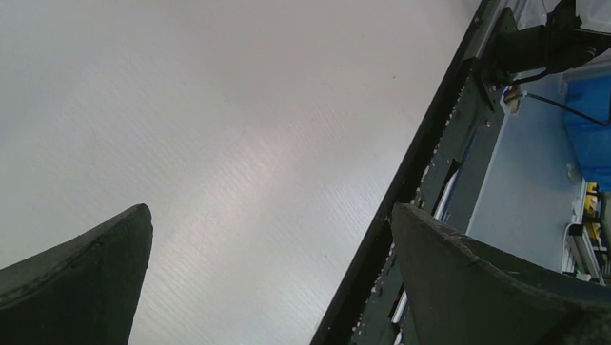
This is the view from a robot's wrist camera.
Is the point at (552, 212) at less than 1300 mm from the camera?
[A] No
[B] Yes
[B] Yes

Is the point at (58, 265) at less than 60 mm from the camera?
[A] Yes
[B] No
[B] No

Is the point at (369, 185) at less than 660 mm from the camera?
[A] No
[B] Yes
[B] Yes

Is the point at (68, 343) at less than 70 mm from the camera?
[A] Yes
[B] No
[B] No

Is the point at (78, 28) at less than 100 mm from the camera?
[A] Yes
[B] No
[B] No

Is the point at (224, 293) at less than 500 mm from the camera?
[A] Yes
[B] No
[A] Yes

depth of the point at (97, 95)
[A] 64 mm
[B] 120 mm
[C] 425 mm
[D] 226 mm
[D] 226 mm

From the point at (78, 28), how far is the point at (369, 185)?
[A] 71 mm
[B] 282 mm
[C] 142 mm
[B] 282 mm

